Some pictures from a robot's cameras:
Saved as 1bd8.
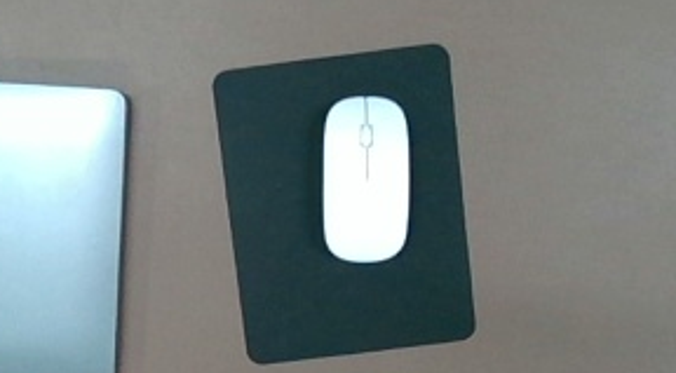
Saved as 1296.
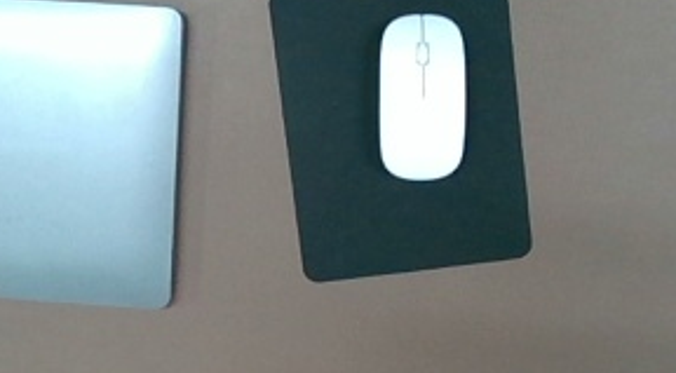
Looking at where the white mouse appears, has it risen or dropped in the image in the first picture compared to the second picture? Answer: Dropped
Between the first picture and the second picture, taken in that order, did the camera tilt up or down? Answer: Down
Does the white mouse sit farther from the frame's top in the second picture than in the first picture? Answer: No
